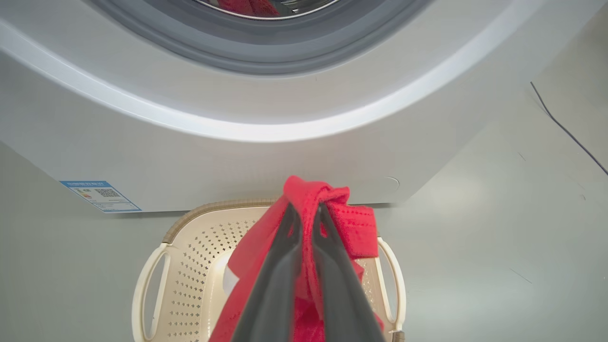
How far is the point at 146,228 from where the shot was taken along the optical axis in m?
0.422

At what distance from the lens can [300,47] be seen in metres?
0.205

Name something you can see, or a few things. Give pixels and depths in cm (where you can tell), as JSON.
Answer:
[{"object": "red fabric", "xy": [354, 230]}, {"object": "blue label sticker", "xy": [99, 195], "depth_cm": 33.9}, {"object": "basket", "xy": [190, 238], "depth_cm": 31.4}]

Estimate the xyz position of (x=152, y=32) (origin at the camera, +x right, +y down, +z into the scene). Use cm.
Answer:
(-12.4, -12.5, 18.1)

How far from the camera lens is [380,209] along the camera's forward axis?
0.511m

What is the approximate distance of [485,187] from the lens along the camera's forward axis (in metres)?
0.589

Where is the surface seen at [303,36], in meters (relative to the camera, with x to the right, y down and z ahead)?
(-0.001, -0.136, 0.207)

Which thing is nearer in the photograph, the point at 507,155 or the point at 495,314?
the point at 495,314

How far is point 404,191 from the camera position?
1.489 ft

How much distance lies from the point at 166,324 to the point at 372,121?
33.4 centimetres

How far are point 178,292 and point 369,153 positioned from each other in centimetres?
31.7

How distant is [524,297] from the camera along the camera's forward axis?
0.447 m

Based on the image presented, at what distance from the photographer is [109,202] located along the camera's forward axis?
0.357 m

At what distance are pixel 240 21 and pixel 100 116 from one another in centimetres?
16.5

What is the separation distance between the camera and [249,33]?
8.31 inches

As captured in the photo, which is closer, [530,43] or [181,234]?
[530,43]

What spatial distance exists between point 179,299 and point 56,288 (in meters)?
0.247

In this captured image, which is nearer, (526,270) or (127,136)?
(127,136)
